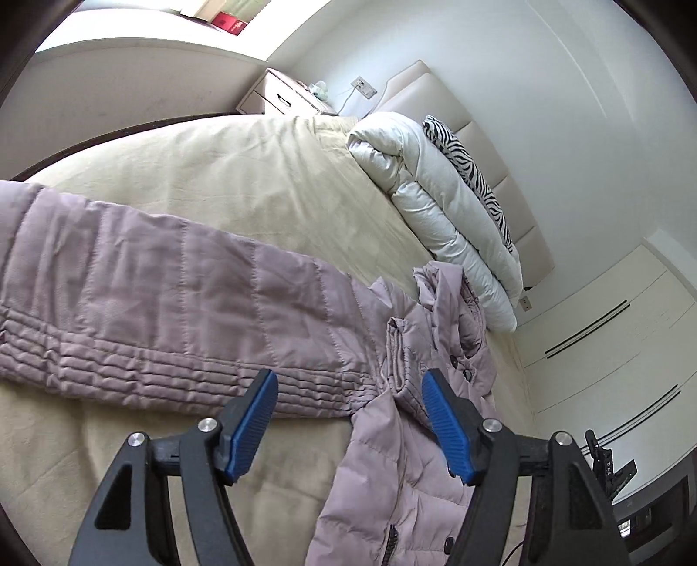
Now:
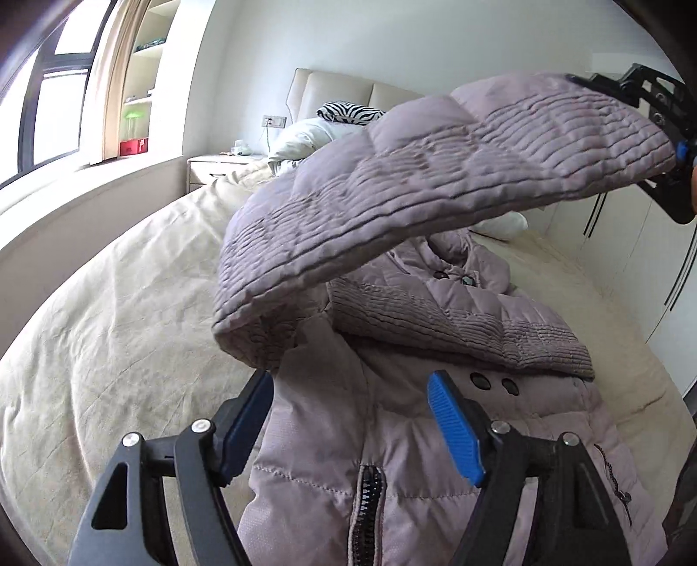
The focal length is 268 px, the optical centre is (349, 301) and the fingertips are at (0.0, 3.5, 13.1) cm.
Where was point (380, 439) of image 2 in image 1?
[401, 506]
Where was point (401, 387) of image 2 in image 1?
[417, 463]
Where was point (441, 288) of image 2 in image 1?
[457, 380]
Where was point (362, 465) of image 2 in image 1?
[389, 524]
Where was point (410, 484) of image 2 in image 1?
[408, 540]
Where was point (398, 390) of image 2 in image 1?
[415, 466]
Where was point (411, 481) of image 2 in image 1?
[413, 541]
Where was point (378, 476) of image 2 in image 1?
[396, 533]
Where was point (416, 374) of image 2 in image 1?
[426, 454]
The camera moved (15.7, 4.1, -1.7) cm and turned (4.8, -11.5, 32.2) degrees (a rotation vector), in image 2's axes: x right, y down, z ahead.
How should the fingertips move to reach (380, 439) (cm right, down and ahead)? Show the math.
Same point in image 1: (401, 506)
Lens distortion: too large to triangulate
Depth ≈ 17.0 cm
Right of the camera ≈ 2.2 cm
Down from the camera ≈ 9.7 cm
From the fingertips = (right, down, depth) − fingertips = (2.2, 9.7, 17.0) − (0.0, 3.5, 13.1) = (2.2, 6.2, 3.9) cm
Between the fingers? no
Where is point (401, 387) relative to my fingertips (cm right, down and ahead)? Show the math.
Same point in image 1: (417, 463)
Lens distortion: too large to triangulate
Depth ≈ 21.9 cm
Right of the camera ≈ 4.5 cm
Down from the camera ≈ 7.4 cm
From the fingertips = (right, down, depth) − fingertips = (4.5, 7.4, 21.9) − (0.0, 3.5, 13.1) = (4.5, 3.9, 8.8) cm
Between the fingers? no
